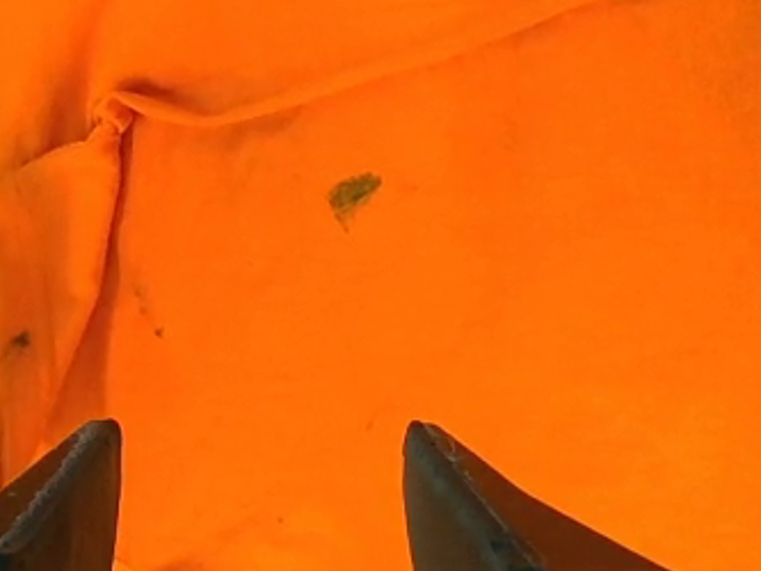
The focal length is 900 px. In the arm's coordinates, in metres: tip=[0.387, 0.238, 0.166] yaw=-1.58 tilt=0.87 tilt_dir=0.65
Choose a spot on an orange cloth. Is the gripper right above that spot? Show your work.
Orange cloth: pixel (298, 149)
Spot straight below the gripper: (559, 296)
Offset right in the image ≈ -0.091 m
Offset up in the image ≈ 0.042 m
Image right, in the arm's axes = (cos(yaw), sin(yaw)) = (cos(-1.58), sin(-1.58)) = (-0.009, -1.000)
Image up, in the arm's axes = (-sin(yaw), cos(yaw)) = (1.000, -0.009)
Move = offset right × image right + offset up × image up = -0.091 × (-0.009, -1.000) + 0.042 × (1.000, -0.009) = (0.043, 0.091) m
Target = tip + move = (0.387, 0.238) + (0.043, 0.091) = (0.430, 0.329) m
Distance to move = √(0.043² + 0.091²) = 0.101 m
Lined up (within 0.02 m)? 0.101 ≥ 0.02, so no
